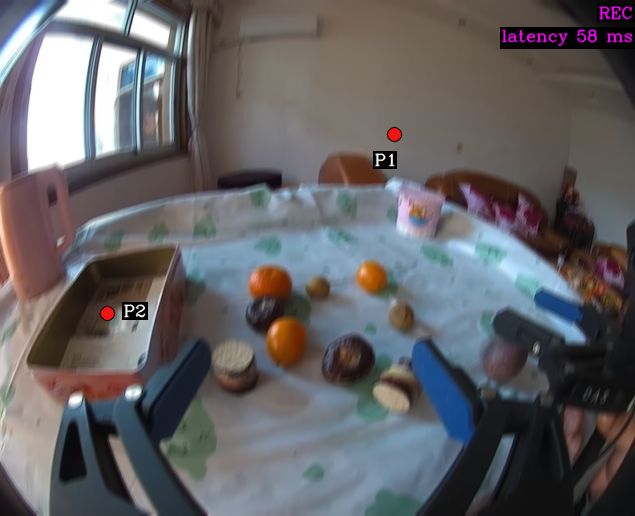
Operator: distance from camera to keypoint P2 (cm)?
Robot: 21 cm
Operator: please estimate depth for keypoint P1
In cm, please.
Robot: 218 cm
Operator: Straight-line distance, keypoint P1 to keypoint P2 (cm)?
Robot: 273 cm
